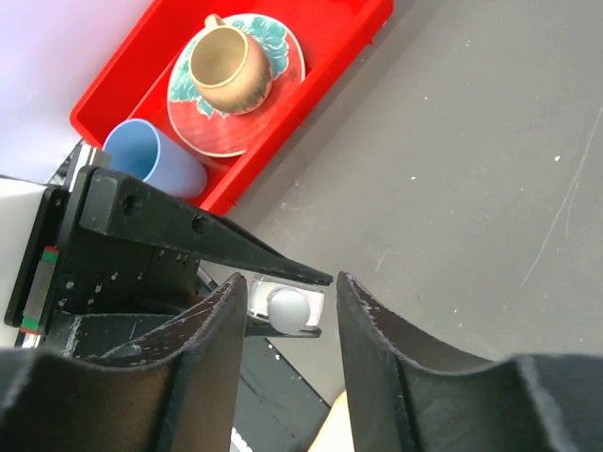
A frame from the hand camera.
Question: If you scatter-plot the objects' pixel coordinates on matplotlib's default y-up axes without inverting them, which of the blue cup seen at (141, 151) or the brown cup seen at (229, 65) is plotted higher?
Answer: the blue cup

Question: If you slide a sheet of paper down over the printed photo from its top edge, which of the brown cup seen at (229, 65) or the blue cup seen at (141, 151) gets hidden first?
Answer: the brown cup

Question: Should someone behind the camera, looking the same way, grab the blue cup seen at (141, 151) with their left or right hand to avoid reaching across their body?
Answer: left

